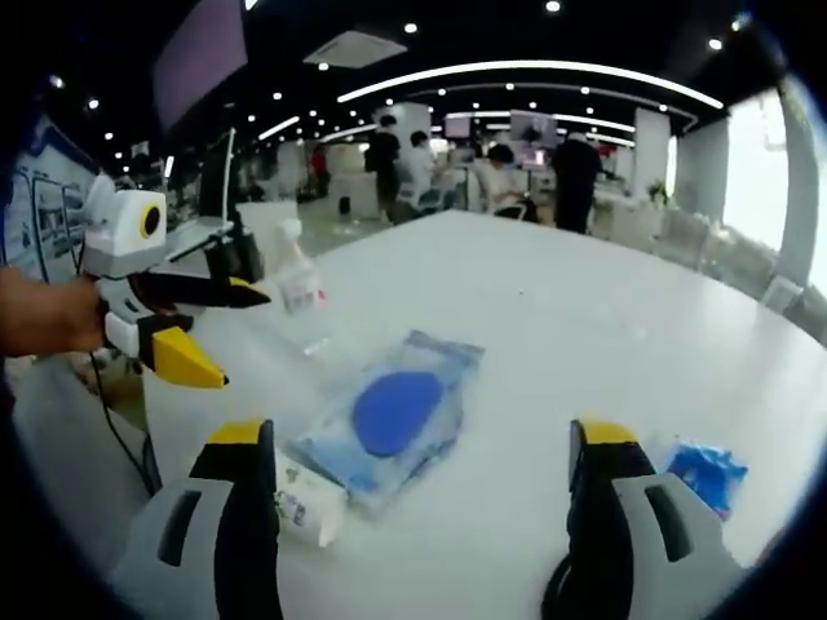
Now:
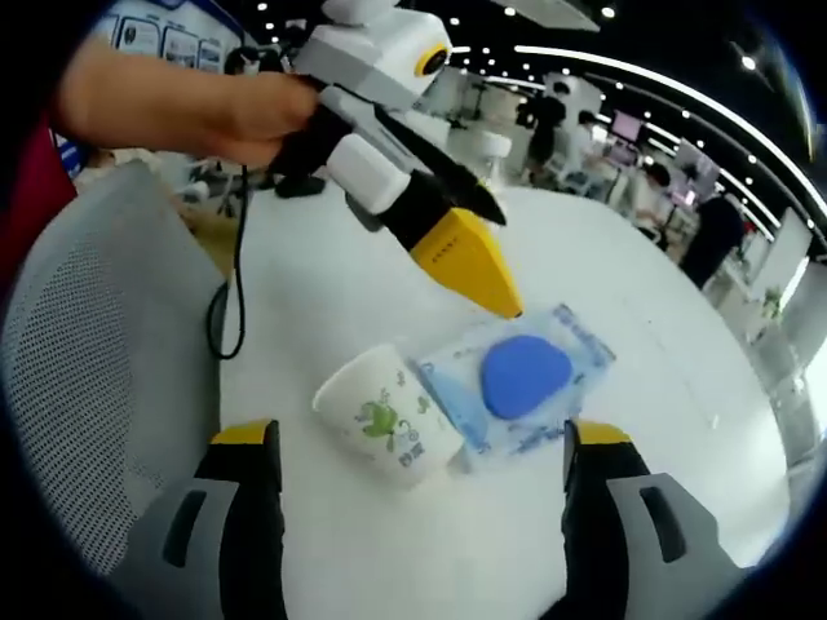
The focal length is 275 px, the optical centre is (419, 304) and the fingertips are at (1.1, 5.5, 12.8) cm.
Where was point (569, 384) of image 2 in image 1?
[444, 396]
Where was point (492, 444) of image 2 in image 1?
[381, 482]
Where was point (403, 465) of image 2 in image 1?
[298, 525]
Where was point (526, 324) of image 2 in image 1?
[381, 366]
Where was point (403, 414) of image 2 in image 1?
[279, 487]
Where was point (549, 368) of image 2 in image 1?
[418, 392]
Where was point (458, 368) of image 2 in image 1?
[332, 431]
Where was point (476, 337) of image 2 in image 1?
[340, 399]
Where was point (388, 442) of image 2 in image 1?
[279, 511]
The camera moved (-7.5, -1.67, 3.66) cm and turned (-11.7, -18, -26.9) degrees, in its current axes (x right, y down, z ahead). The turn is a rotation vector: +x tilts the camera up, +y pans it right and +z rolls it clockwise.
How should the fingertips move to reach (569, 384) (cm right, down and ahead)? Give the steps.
In image 1: (444, 396)
Lens distortion: too large to triangulate
Estimated depth ≈ 23.8 cm
Right of the camera ≈ 15.0 cm
Down from the camera ≈ 8.0 cm
From the fingertips = (right, down, depth) - fingertips = (15.0, 8.0, 23.8) - (1.1, 5.5, 12.8) = (13.9, 2.5, 11.0) cm
Is that point where the fingertips would close? no
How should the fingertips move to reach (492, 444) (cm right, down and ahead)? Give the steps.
In image 1: (381, 482)
Lens distortion: too large to triangulate
Estimated depth ≈ 18.3 cm
Right of the camera ≈ 5.6 cm
Down from the camera ≈ 10.7 cm
From the fingertips = (right, down, depth) - fingertips = (5.6, 10.7, 18.3) - (1.1, 5.5, 12.8) = (4.5, 5.2, 5.5) cm
Is that point where the fingertips would close? no
